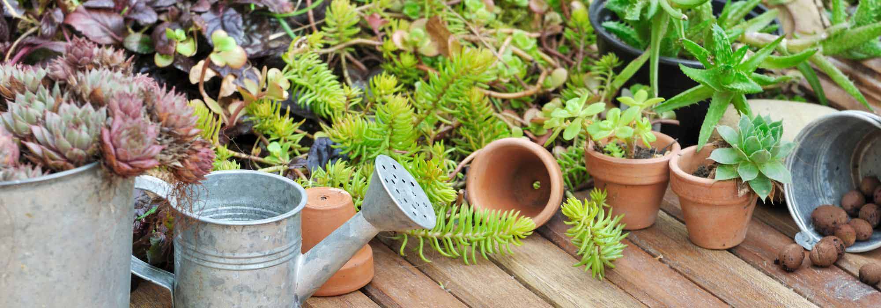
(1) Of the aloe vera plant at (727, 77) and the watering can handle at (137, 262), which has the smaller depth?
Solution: the watering can handle
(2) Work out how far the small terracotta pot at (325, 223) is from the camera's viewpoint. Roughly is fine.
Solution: 0.96 m
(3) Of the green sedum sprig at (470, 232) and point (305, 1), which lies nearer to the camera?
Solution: the green sedum sprig at (470, 232)
